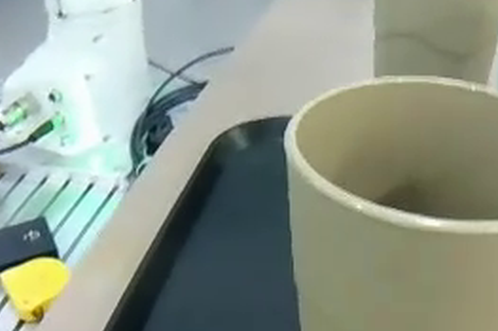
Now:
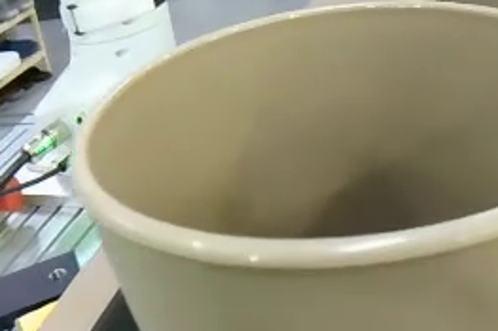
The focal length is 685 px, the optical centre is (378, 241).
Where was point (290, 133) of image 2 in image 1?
[393, 143]
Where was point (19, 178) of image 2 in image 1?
out of view
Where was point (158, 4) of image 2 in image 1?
out of view
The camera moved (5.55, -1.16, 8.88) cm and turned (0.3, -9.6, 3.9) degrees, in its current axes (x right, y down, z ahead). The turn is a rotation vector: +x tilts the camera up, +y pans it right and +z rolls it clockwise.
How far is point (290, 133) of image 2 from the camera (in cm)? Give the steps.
Match in image 1: (393, 143)
Lens distortion: small
Without the rotation = (393, 143) rotated by (-0.3, 9.6, -3.9) degrees = (502, 140)
Shift in x = 502 − 290 = 212 px
Pixels from centre = 502 − 378 = 124 px
Depth = (focal length × move right − pixels from centre × move ahead) ÷ shift = (685 × 5.55 − 124 × 8.88) ÷ 212 = (3801.75 − 1101.12) ÷ 212 = 2700.63 ÷ 212 = 12.7 cm
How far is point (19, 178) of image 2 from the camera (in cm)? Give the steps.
Match in image 1: out of view, so can't triangulate
Depth ≈ 64.8 cm
